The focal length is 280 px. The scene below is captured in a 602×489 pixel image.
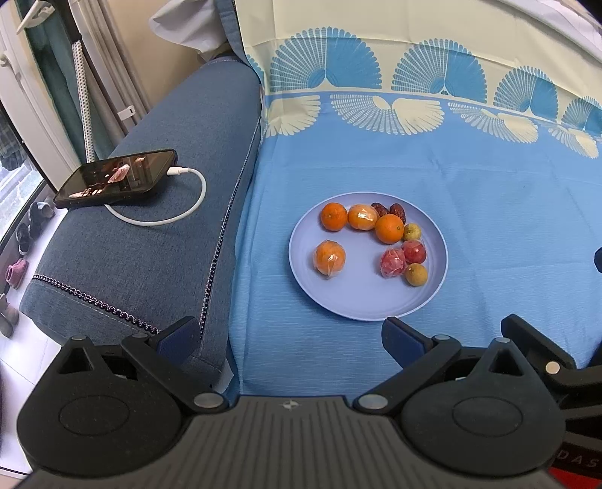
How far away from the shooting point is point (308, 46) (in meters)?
0.52

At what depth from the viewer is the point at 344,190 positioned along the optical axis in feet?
1.45

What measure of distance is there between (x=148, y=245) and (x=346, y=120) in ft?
1.68

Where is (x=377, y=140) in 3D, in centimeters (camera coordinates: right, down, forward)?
(17.0, -22.4, 51.8)

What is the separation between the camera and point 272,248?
0.38m

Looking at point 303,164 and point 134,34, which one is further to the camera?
point 134,34

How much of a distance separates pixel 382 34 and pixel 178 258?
64.6cm

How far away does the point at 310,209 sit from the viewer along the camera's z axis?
384 millimetres

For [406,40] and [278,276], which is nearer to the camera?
[278,276]

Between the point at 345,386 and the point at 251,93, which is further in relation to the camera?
the point at 251,93

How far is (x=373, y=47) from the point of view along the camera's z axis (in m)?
0.51

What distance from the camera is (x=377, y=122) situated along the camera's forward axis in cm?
55.4

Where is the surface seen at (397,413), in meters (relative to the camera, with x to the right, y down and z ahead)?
(0.025, 0.039, 0.056)

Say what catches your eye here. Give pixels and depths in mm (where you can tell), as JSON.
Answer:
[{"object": "pale lavender plate", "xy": [361, 300], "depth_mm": 318}, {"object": "dark phone", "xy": [116, 178], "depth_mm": 256}, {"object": "white charging cable", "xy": [167, 222]}]

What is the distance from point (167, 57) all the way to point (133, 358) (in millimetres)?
1018

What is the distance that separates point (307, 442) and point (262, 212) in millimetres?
391

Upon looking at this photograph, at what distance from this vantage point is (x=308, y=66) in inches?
21.66

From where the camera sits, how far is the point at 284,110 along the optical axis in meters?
0.61
